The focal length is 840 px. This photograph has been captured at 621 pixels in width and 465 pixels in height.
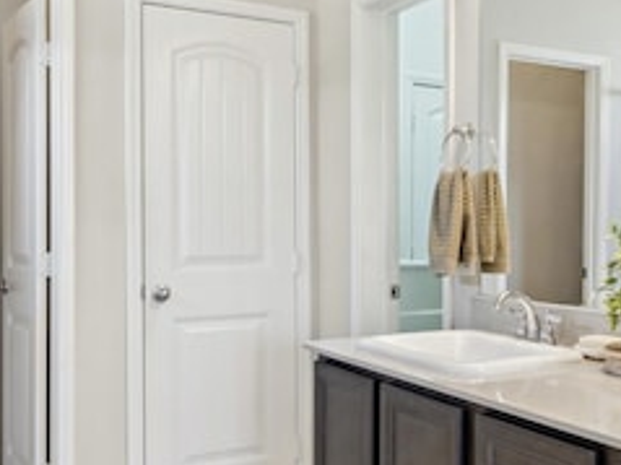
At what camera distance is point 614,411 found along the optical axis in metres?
1.48

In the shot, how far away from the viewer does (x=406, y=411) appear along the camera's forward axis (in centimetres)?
191

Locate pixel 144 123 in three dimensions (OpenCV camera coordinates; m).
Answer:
(-0.63, -0.43, 3.47)

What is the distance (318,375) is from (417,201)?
201 cm

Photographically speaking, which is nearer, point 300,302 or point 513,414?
point 513,414

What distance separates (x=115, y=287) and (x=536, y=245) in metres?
1.74

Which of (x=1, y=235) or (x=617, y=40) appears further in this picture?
(x=1, y=235)

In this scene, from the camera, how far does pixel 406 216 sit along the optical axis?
13.9ft

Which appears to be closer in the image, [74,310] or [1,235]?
[74,310]

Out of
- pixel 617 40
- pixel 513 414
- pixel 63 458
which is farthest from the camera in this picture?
pixel 63 458

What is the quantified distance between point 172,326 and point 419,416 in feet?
6.04

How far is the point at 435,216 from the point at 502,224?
0.86 ft

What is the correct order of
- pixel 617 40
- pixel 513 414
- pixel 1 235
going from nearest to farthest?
1. pixel 513 414
2. pixel 617 40
3. pixel 1 235

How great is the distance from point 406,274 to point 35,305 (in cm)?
172

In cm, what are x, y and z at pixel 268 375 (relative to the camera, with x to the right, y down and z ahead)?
(-16, 61, 369)

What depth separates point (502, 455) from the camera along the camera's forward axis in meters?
1.60

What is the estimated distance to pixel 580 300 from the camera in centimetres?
230

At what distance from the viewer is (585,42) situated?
2.22 metres

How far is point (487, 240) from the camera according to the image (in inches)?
100

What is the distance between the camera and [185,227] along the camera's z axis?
354 cm

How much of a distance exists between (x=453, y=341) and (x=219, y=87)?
1.66m

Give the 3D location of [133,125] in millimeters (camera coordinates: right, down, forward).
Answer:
(-666, -418, 3453)

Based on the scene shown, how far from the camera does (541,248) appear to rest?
2.43 metres
